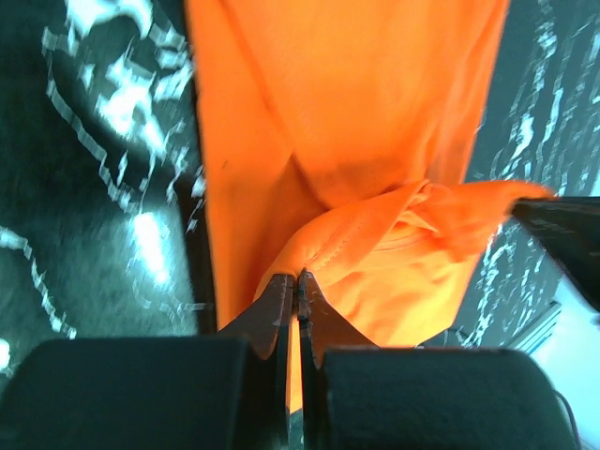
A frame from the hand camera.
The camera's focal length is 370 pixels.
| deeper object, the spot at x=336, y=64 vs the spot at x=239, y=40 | spot at x=336, y=64 |
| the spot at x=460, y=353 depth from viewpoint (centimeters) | 3.4 |
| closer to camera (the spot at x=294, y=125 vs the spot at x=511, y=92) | spot at x=294, y=125 |
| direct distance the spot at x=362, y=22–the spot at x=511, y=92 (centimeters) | 19.1 |
